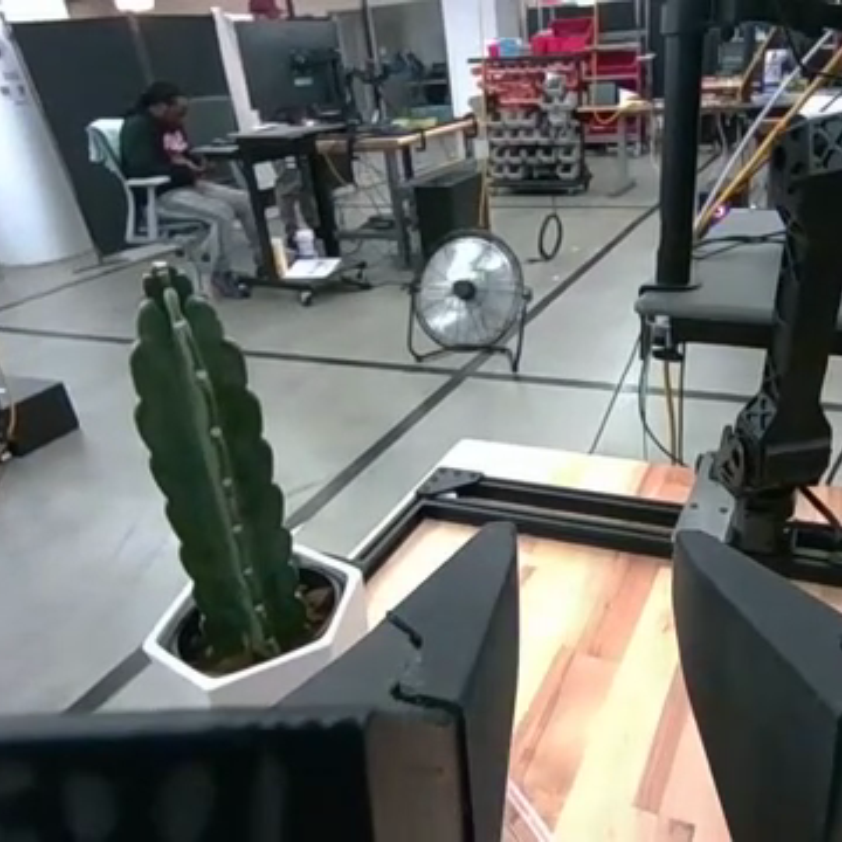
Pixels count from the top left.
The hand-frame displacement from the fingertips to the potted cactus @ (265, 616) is 18 centimetres left, 22 centimetres down and 32 centimetres forward.
